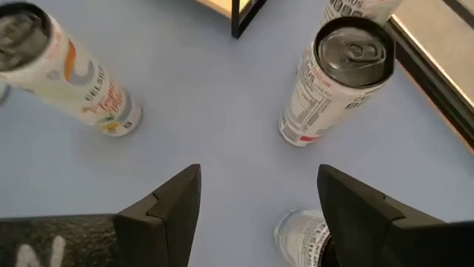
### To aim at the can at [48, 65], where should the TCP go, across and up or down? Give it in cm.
Relative to where the gripper currently aims, the can at [48, 65] lies 14.0 cm to the left and 4.2 cm up.

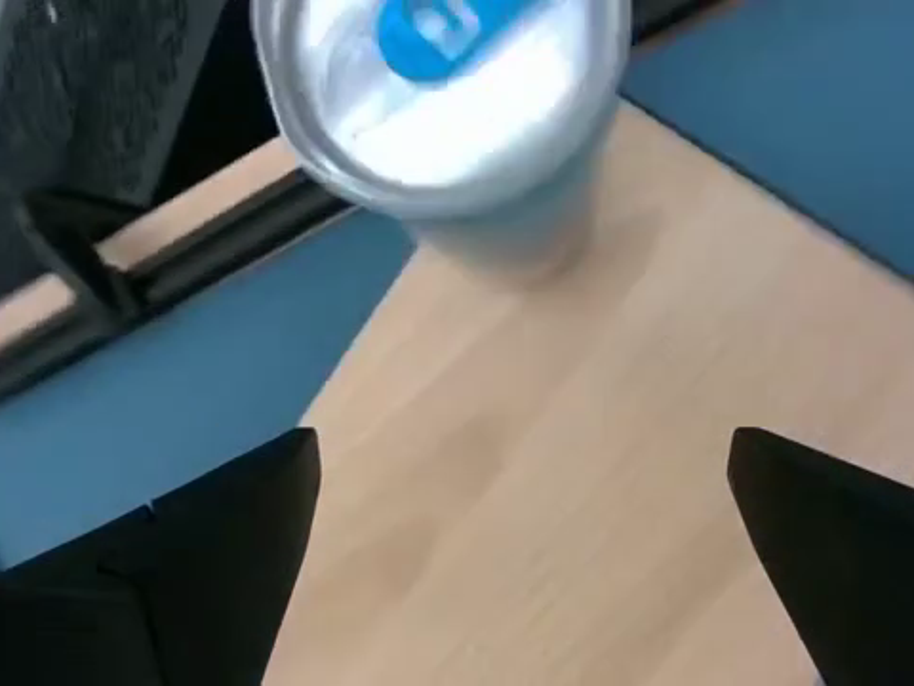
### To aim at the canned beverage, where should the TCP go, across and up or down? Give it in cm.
Relative to where the gripper currently aims, the canned beverage lies 1.4 cm to the left and 5.9 cm up.

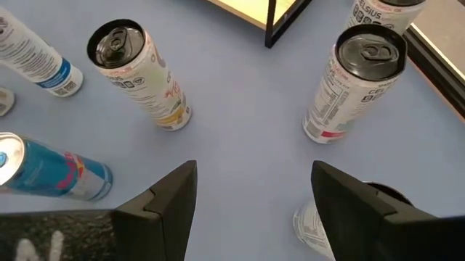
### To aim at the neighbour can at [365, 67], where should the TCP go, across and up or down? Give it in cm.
Relative to where the gripper currently aims, the neighbour can at [365, 67] lies 8.9 cm to the right and 3.7 cm up.

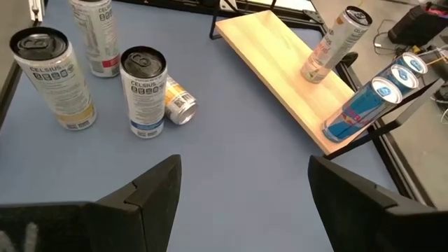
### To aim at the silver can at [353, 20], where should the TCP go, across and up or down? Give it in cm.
Relative to where the gripper currently aims, the silver can at [353, 20] lies 20.6 cm to the right and 9.1 cm up.

